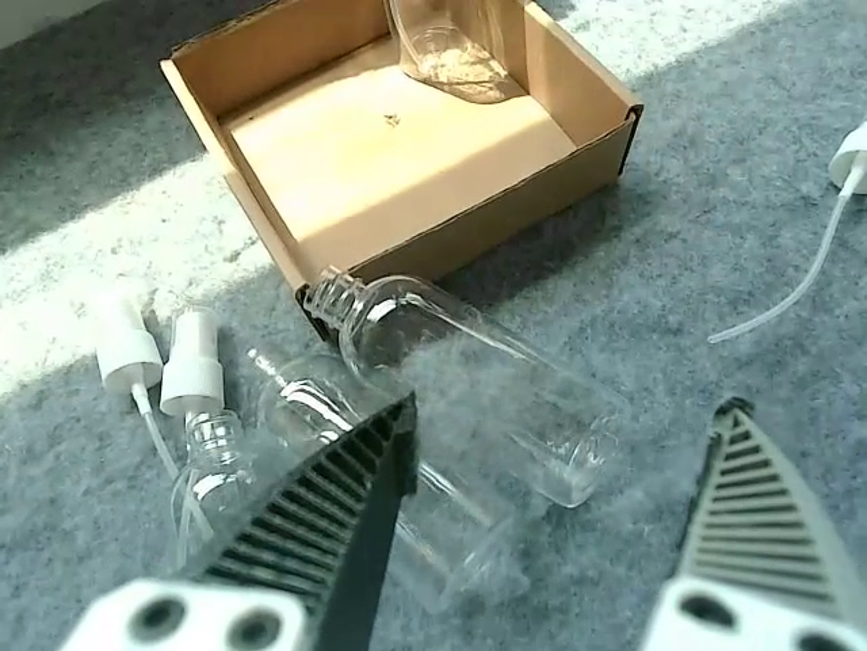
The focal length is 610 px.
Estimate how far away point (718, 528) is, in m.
0.09
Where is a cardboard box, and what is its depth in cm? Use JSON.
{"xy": [362, 170], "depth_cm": 28.9}
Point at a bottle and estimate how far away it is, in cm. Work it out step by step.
Location: (497, 406)
Edges: (306, 296), (601, 472)
Size in the image = √((601 - 306)² + (472 - 296)²) = 344 px
True size ≈ 12.1 cm
Depth = focal length · true size / size in the image = 610 · 12.1 / 344 = 21.5 cm
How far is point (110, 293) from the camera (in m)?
0.27
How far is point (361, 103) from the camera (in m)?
0.31
